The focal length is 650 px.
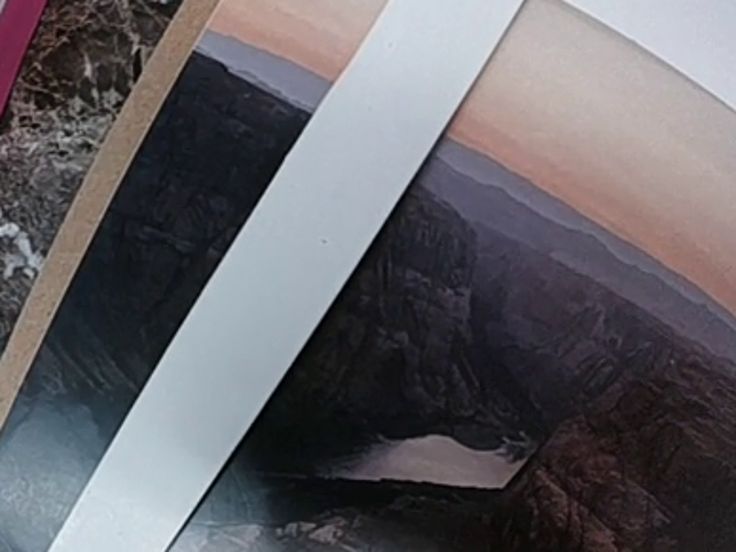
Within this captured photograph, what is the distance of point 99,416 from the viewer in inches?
5.53

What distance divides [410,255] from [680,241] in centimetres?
5.6

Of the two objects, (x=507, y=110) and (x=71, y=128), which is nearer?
(x=507, y=110)

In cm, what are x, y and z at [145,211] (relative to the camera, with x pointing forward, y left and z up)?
(14.2, 5.1, 1.5)

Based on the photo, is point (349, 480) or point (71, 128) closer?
point (349, 480)

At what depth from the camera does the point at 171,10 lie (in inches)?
5.95

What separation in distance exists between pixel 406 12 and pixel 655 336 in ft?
0.28

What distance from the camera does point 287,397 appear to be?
13.3 centimetres

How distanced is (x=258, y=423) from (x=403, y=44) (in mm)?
87

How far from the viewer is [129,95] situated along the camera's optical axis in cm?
14.4

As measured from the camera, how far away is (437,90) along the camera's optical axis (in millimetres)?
132

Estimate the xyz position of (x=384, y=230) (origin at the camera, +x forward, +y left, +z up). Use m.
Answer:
(0.133, -0.003, 0.009)

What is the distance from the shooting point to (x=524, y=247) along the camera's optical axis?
0.418 ft

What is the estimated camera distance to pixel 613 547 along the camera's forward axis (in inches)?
4.71

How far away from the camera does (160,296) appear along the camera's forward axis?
0.458ft

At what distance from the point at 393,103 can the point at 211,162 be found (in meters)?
0.04

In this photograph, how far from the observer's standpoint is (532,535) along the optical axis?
0.403ft

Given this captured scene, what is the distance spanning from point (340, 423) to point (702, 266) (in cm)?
8.1

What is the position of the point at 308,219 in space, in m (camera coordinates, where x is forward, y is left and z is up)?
(0.135, 0.012, 0.012)

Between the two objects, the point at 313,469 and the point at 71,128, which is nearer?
the point at 313,469
